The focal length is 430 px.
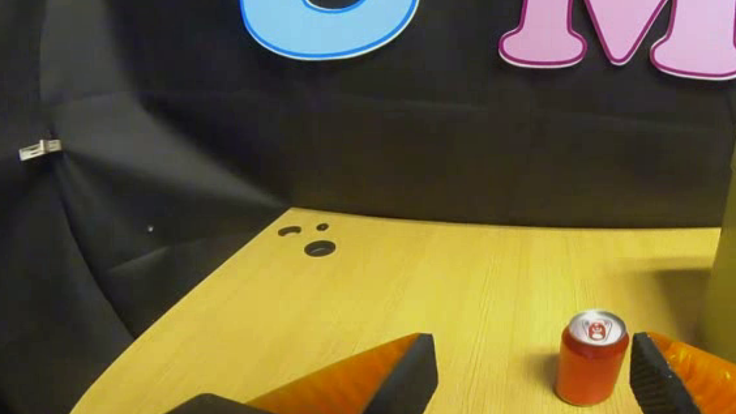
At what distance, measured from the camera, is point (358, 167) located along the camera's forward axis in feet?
2.225

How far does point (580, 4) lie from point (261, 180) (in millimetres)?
612

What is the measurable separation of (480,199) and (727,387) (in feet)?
1.883

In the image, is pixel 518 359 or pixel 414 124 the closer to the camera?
pixel 518 359

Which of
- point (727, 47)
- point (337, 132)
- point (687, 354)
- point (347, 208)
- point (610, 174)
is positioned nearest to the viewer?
point (687, 354)

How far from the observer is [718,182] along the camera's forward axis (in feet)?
1.523

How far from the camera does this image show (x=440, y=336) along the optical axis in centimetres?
47.8

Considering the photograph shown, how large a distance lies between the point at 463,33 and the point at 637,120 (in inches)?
11.16

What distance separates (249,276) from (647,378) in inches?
23.61

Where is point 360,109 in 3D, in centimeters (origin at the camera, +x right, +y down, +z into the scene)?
(-1.5, -16.0, 60.7)

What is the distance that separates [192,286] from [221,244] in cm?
12.7

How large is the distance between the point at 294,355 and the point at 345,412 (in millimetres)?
393

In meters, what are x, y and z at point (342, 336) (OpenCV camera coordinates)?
(-0.042, 0.178, 0.498)

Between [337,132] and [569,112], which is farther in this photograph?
[337,132]

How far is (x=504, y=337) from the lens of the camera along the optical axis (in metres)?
0.456

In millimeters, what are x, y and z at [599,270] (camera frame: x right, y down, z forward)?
(325, 116, 532)

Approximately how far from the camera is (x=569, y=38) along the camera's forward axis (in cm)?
44.8

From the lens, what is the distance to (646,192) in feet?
1.742

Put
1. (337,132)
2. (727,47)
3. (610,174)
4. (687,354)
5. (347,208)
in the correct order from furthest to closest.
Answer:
1. (347,208)
2. (337,132)
3. (610,174)
4. (727,47)
5. (687,354)

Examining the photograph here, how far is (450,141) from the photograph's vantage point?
597 mm

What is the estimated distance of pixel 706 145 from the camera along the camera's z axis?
442 millimetres

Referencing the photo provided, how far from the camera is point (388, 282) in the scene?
1.940 ft

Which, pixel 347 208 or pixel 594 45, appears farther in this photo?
pixel 347 208
